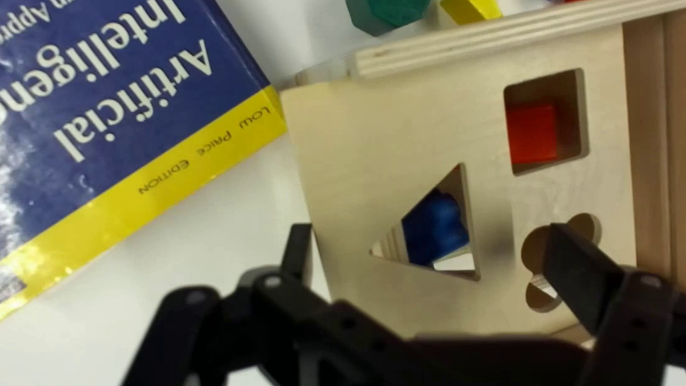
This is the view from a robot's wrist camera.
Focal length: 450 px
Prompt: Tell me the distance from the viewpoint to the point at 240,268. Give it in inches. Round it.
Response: 12

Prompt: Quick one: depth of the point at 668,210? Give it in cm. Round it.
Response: 20

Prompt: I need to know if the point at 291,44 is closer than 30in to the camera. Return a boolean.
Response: True

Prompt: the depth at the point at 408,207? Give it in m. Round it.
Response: 0.17

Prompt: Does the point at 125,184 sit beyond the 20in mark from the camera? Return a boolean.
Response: False

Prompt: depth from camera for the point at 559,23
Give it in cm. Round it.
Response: 16

